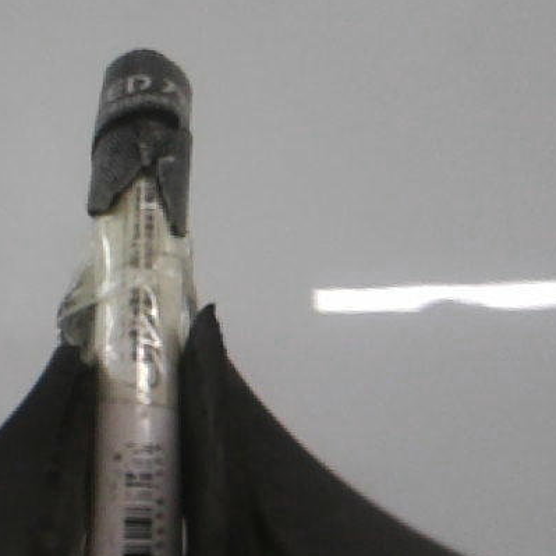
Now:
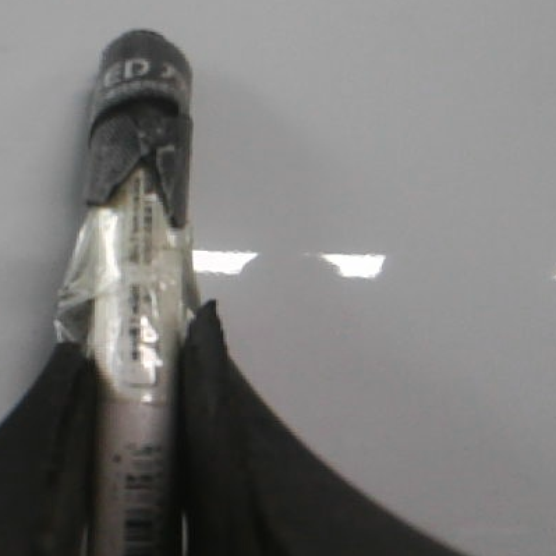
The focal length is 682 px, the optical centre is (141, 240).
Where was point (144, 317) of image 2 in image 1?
moved
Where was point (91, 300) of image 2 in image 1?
moved
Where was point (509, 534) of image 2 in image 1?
[455, 482]
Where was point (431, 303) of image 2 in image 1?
[400, 358]
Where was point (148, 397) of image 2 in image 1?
moved
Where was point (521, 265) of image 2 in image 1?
[451, 335]
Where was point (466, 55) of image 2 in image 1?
[410, 224]
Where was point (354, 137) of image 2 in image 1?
[350, 273]
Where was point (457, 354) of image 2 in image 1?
[417, 385]
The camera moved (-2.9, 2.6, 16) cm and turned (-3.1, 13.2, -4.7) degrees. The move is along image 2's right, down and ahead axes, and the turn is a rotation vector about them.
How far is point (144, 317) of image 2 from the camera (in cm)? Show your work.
Match in image 1: it moved, so can't triangulate
Depth ≈ 11.4 cm
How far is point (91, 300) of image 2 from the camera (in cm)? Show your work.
Match in image 1: it moved, so can't triangulate
Depth ≈ 11.8 cm
